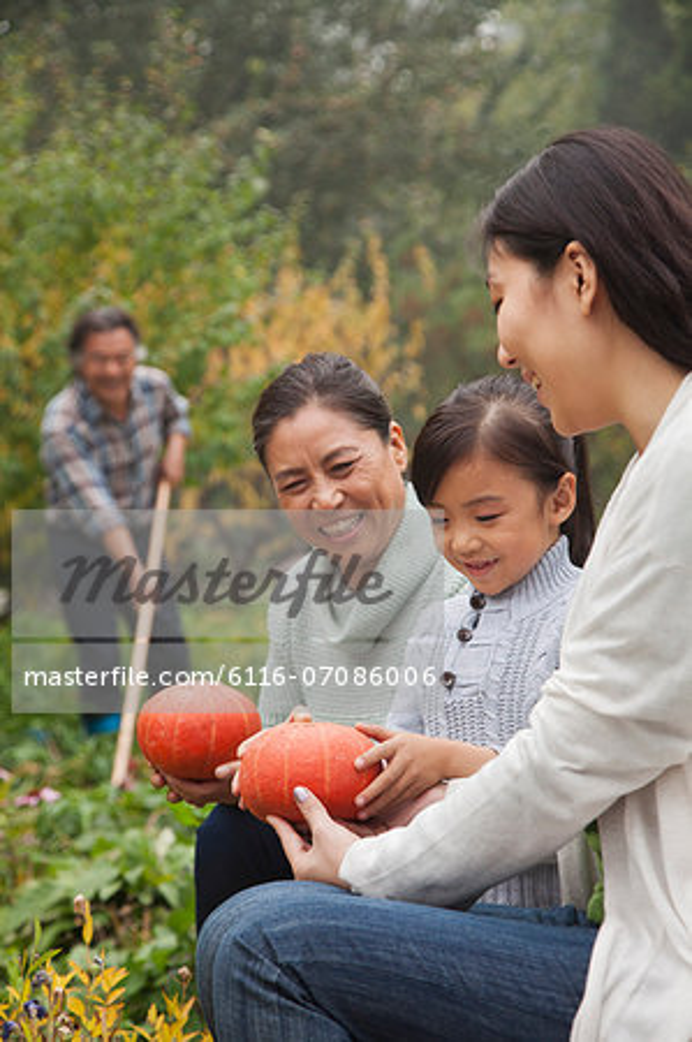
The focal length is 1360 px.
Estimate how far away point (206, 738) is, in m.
2.270
